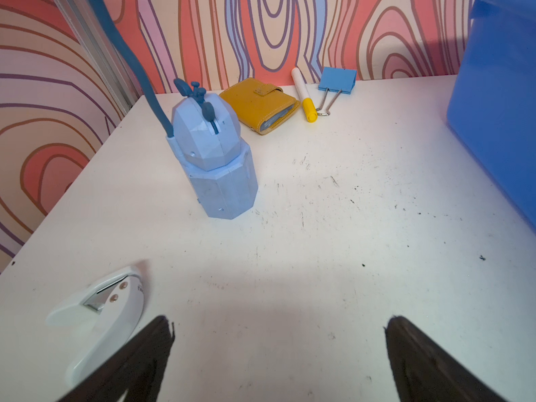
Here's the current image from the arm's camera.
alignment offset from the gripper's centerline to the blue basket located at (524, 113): Right 194 millimeters; up 64 millimeters.
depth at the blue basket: 179 millimeters.
